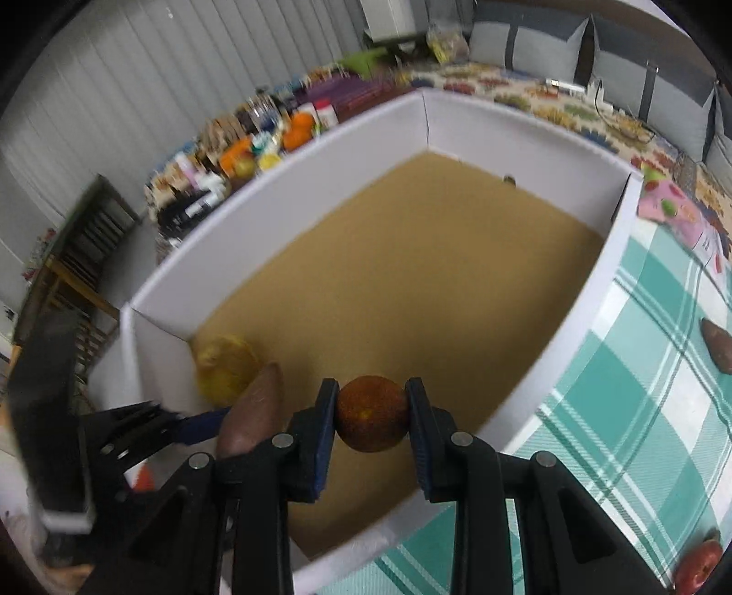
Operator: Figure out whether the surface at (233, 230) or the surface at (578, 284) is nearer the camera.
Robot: The closer one is the surface at (578, 284).
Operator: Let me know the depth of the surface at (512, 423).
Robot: Estimated at 10.7 centimeters.
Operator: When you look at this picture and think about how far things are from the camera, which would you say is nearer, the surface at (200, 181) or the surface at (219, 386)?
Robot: Closer: the surface at (219, 386)
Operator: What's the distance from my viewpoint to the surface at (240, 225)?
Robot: Around 27.3 centimeters.
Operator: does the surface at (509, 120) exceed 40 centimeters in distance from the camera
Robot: No.
